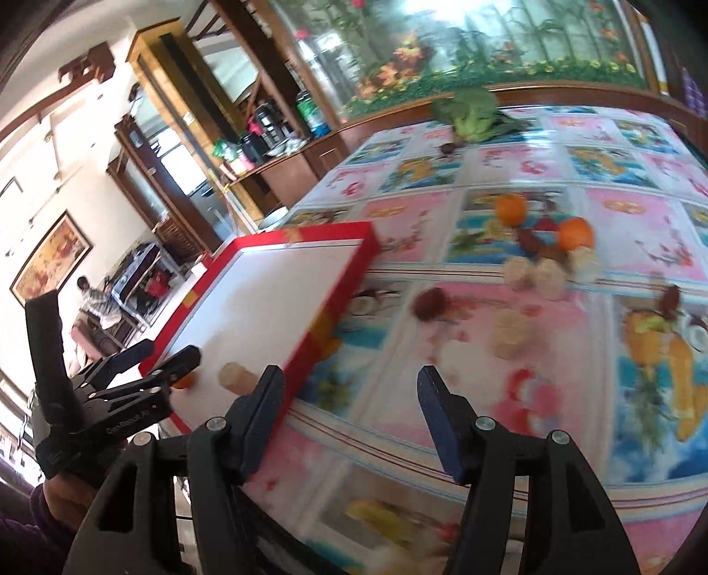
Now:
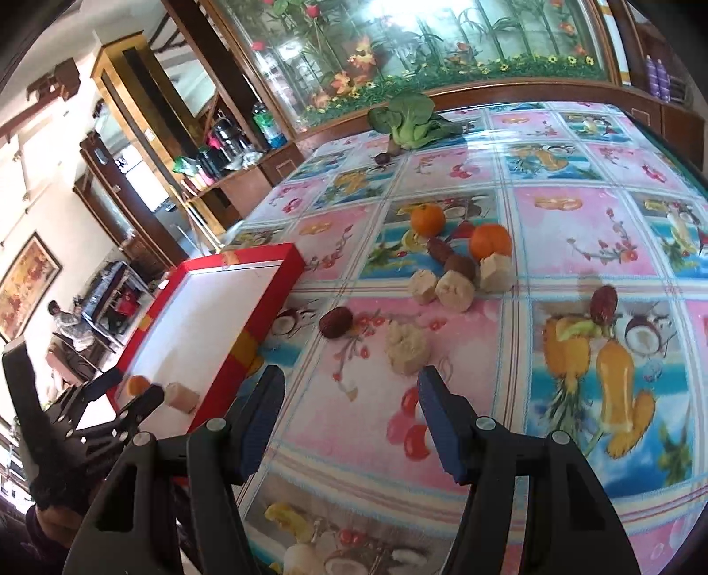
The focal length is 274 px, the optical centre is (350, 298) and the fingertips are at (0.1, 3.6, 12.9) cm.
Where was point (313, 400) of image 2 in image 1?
[407, 386]
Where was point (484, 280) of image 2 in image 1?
[574, 271]
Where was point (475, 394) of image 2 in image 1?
[573, 379]
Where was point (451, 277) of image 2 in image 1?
[549, 266]
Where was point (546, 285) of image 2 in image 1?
[623, 281]
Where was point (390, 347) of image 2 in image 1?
[495, 331]
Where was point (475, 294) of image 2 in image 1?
[566, 284]
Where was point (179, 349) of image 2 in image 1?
[232, 327]
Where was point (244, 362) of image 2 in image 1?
[321, 342]
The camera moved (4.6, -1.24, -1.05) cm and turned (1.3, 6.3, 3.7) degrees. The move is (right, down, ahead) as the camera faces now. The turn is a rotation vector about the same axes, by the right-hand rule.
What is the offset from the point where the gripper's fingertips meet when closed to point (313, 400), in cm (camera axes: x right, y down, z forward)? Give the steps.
In image 1: (407, 386)
Lens distortion: too large to triangulate
Estimated depth ≈ 17.2 cm
Right of the camera ≈ -2.5 cm
Down from the camera ≈ 6.8 cm
From the fingertips = (right, down, depth) − fingertips = (-2.5, 6.8, 17.2) − (0.1, 3.6, 12.9) = (-2.6, 3.2, 4.3) cm
Between the fingers? no
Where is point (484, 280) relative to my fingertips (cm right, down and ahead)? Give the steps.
In image 1: (574, 271)
Lens distortion: too large to triangulate
Estimated depth ≈ 15.7 cm
Right of the camera ≈ 8.4 cm
Down from the camera ≈ -1.2 cm
From the fingertips = (right, down, depth) − fingertips = (8.4, -1.2, 15.7) − (0.1, 3.6, 12.9) = (8.3, -4.8, 2.8) cm
Between the fingers? no
